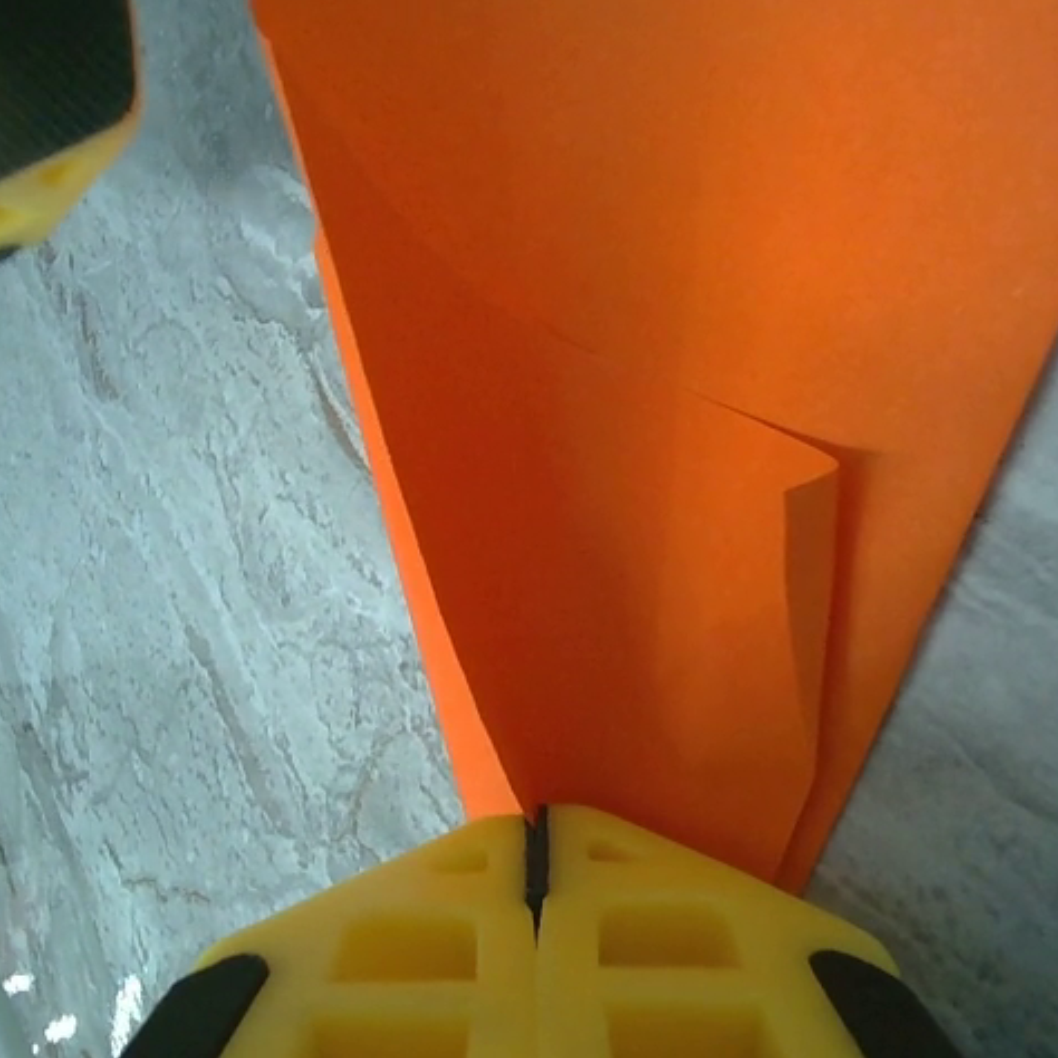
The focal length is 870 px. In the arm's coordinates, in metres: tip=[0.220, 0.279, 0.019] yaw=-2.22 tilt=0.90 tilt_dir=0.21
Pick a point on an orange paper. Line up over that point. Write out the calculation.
Orange paper: pixel (706, 275)
Going straight down, the gripper lands at: (571, 847)
Error right in the image ≈ 0.022 m
Error up in the image ≈ 0.058 m
Image right, in the arm's axes = (cos(yaw), sin(yaw)) = (cos(-2.22), sin(-2.22)) = (-0.605, -0.797)
Image up, in the arm's axes = (-sin(yaw), cos(yaw)) = (0.797, -0.605)
Move = error right × image right + error up × image up = 0.022 × (-0.605, -0.797) + 0.058 × (0.797, -0.605) = (0.033, -0.053) m
New position = tip + move = (0.220, 0.279) + (0.033, -0.053) = (0.253, 0.226) m
Distance to move = √(0.033² + (-0.053)²) = 0.062 m
Lined up to begin with (within 0.02 m)? 0.062 ≥ 0.02, so no
